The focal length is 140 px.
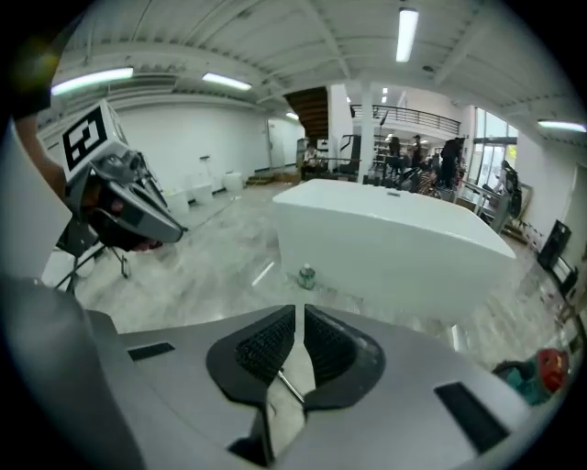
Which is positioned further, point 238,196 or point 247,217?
point 238,196

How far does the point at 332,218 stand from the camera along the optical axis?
2.209 ft

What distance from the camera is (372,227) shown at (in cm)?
59.4

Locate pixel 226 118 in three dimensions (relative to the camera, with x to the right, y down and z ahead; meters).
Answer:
(-2.135, -3.496, 3.110)

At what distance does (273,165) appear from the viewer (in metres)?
5.501

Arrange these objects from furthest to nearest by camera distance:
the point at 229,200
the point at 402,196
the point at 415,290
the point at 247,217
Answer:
the point at 229,200
the point at 247,217
the point at 402,196
the point at 415,290

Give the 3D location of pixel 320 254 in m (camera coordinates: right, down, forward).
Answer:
(0.135, 0.108, 0.827)

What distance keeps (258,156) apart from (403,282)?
555.5 centimetres

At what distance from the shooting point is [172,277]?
1.020 m

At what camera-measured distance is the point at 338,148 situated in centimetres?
353.8

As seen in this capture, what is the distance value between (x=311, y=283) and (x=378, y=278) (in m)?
0.418

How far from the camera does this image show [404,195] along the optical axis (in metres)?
0.910

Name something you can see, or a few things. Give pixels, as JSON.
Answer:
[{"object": "wand", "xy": [295, 392]}]

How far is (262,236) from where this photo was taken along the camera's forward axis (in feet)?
5.149

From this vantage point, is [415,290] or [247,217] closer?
[415,290]

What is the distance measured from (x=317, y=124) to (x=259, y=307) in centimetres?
527.9

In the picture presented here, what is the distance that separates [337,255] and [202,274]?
1.146 m

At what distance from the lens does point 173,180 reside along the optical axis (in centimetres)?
254.5
